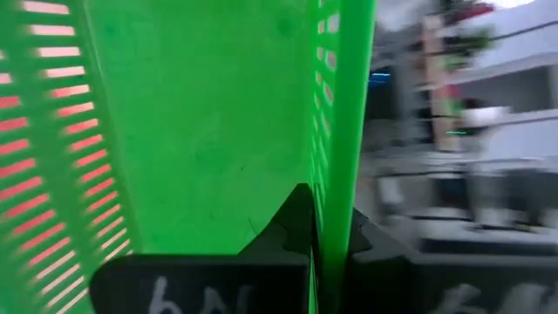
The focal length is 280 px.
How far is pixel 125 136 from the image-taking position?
0.212 meters

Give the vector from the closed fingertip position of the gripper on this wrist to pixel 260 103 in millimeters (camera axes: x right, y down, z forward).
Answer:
(-23, -55, 78)

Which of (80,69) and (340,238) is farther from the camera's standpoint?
(80,69)

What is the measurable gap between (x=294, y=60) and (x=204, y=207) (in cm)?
12.8

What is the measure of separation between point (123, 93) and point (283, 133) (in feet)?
0.391

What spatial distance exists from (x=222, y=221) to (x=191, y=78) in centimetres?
10.9

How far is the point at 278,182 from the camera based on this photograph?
0.665 ft

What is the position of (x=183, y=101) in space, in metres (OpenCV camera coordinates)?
(-0.066, -0.039, 0.196)

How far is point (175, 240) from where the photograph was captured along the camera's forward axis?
0.235 metres

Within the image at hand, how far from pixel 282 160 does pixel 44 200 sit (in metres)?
0.149

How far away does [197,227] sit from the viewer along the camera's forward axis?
22.7 cm

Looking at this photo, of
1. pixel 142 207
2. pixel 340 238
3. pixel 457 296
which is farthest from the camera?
pixel 142 207

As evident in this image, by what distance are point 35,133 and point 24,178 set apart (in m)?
0.027

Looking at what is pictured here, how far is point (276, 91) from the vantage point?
18.3cm

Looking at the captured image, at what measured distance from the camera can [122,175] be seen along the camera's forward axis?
221 mm

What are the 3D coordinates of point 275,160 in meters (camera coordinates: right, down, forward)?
(-0.002, 0.002, 0.198)

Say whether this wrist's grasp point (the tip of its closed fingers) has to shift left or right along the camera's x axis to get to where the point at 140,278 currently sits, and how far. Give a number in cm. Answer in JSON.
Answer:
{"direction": "left", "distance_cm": 2.8}

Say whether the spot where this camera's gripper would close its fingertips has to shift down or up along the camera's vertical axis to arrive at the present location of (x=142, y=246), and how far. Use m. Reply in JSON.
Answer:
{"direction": "down", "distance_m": 0.057}

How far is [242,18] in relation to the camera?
0.563 feet

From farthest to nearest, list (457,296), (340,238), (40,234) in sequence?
(40,234) → (340,238) → (457,296)

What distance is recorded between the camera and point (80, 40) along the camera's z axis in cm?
18.6

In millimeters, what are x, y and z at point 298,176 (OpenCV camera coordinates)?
(14, 13, 199)

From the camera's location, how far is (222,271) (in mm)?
35

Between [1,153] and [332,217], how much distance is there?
17.9 centimetres

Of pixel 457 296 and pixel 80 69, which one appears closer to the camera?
pixel 457 296

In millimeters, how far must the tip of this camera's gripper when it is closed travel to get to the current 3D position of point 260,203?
105
